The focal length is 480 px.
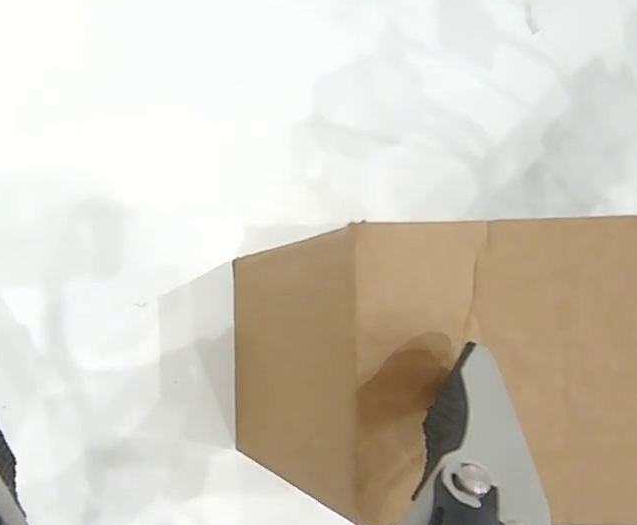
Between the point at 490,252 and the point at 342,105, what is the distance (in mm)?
127

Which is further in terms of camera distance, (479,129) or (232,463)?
(479,129)

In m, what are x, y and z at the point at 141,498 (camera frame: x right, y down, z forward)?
(-0.066, 0.090, 0.165)

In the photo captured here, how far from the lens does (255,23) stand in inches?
8.50

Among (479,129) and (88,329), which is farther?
(479,129)

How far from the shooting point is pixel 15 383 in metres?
0.146

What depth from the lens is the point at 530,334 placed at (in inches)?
5.30

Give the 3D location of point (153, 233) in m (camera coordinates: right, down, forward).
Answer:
(-0.063, -0.012, 0.180)

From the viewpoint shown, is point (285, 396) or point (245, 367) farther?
point (245, 367)

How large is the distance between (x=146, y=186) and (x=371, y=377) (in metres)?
0.115

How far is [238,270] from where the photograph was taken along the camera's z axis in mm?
192

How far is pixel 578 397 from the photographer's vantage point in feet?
0.446

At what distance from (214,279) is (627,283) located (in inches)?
5.14

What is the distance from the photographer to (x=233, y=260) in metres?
0.197

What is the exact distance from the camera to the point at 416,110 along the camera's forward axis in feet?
0.859

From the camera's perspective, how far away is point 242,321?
0.186 m

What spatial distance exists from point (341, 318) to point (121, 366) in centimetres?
9.1
